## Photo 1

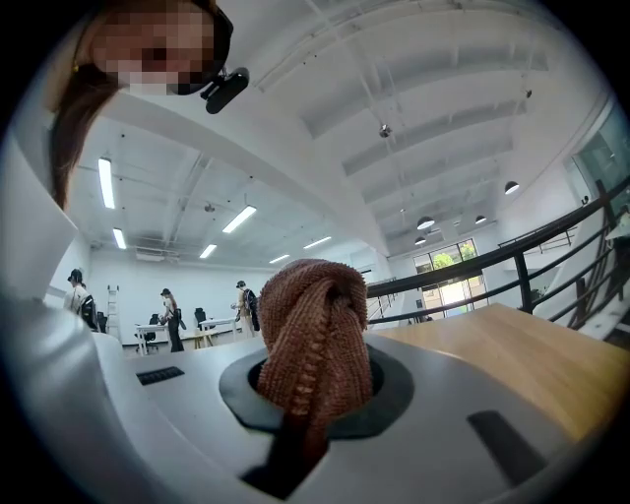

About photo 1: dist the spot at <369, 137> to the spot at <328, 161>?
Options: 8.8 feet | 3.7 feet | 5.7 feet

3.7 feet

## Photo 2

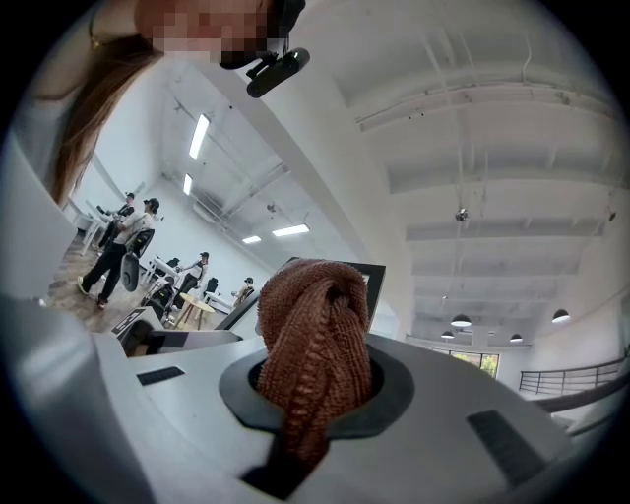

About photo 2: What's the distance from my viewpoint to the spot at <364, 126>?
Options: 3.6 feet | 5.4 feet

5.4 feet

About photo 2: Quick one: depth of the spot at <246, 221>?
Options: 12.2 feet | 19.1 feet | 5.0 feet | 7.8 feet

19.1 feet

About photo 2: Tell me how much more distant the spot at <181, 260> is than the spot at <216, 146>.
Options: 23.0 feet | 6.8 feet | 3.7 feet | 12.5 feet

6.8 feet

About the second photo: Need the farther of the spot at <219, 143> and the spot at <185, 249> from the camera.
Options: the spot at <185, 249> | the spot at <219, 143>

the spot at <185, 249>

